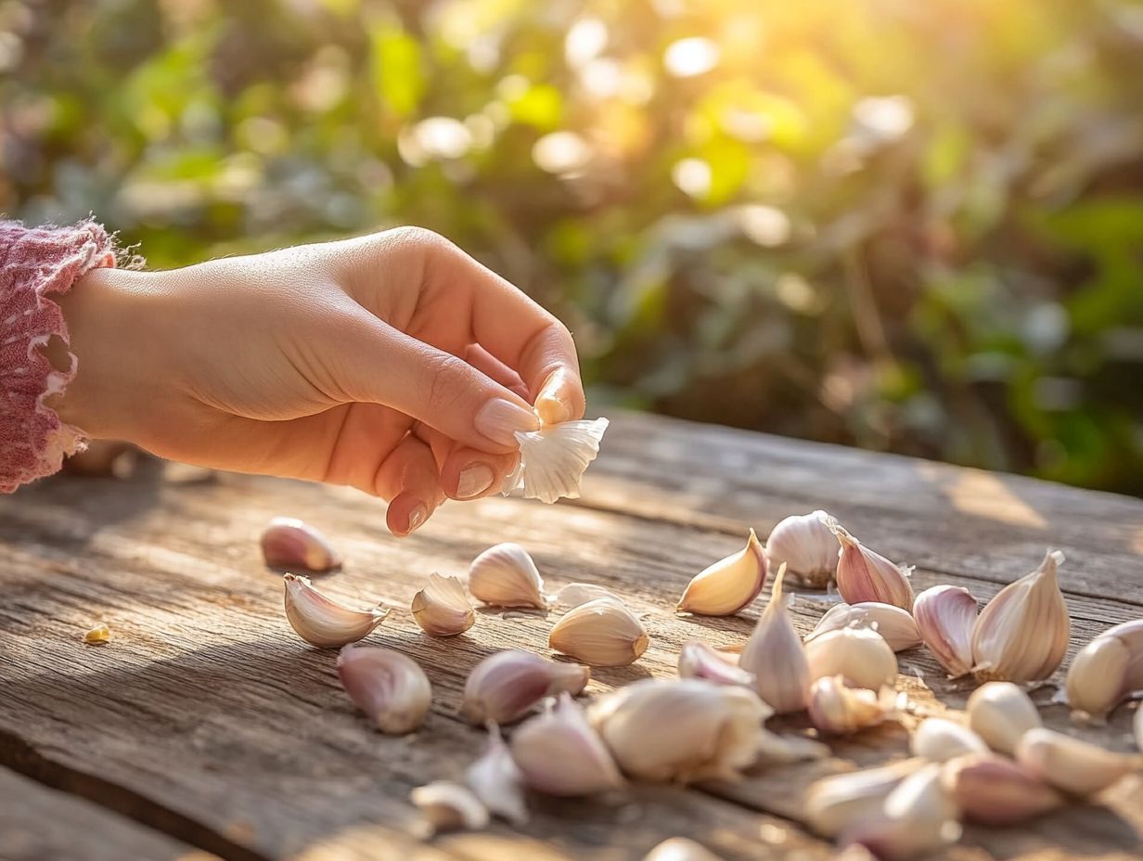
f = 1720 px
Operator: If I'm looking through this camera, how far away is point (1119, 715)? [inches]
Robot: 17 inches
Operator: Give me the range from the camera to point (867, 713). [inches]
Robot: 16 inches
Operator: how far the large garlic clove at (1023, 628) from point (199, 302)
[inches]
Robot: 10 inches
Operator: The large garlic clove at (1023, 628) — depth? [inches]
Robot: 17 inches
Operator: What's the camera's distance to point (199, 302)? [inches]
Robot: 20 inches
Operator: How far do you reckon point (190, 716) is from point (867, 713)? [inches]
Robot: 6 inches
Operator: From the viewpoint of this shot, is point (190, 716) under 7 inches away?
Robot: No
